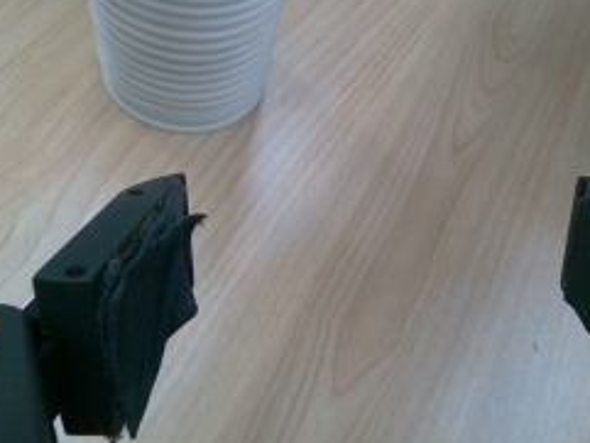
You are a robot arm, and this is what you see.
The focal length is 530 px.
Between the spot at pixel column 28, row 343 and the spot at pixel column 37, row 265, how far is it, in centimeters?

About 13.9 centimeters.

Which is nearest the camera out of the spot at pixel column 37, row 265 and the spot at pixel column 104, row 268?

The nearer one is the spot at pixel column 104, row 268.

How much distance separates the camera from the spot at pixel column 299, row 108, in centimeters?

24.4 centimeters.

